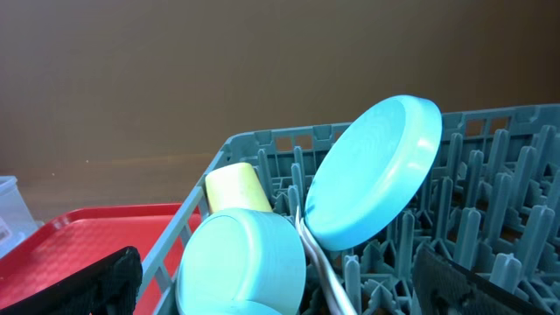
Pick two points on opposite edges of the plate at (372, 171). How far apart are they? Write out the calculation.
Physical span ≈ 16.5 cm
Edges: (318, 241), (428, 100)
Span in the image = √((428 - 318)² + (241 - 100)²) = 179 px
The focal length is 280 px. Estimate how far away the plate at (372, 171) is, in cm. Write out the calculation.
Depth = focal length · physical span / span in the image = 280 · 16.5 / 179 = 25.8 cm
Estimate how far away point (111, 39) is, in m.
0.595
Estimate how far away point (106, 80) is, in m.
0.637
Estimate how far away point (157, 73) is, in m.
0.615
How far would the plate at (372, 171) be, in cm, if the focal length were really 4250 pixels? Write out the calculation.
Depth = focal length · physical span / span in the image = 4250 · 16.5 / 179 = 391.8 cm
